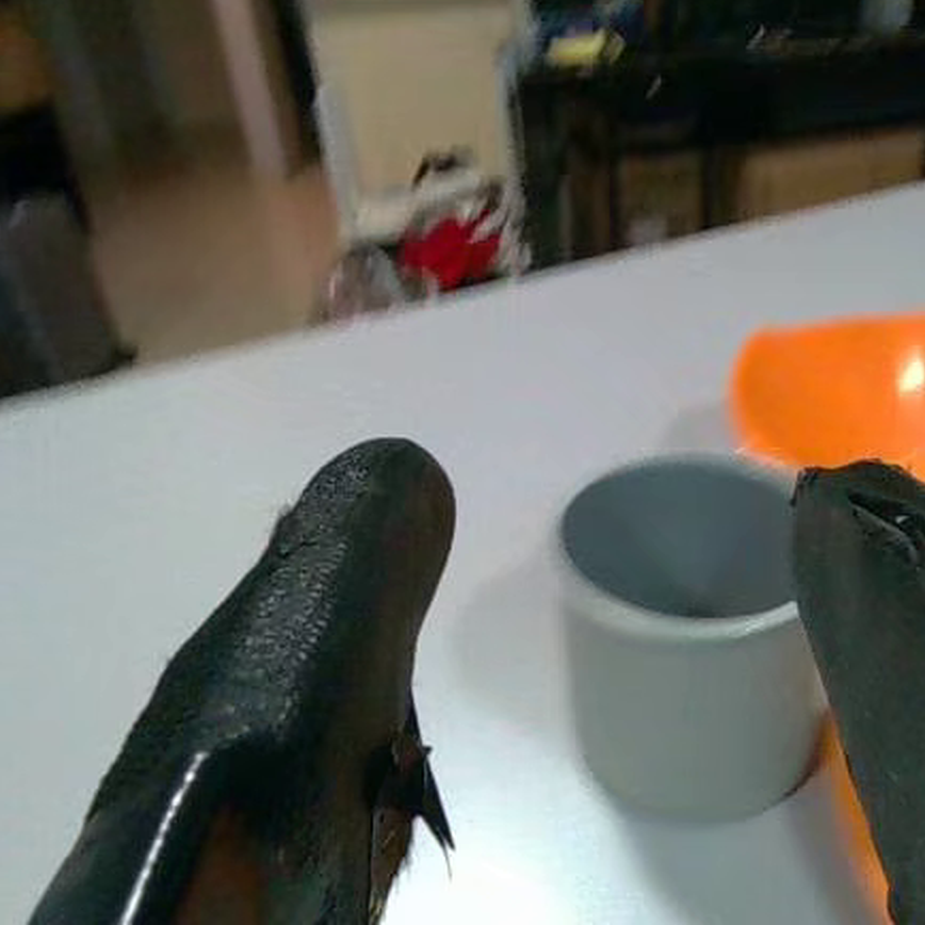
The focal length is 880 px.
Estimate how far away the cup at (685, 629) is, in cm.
26.8
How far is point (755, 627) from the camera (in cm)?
22.6
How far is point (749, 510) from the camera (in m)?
0.278
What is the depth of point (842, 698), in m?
0.087
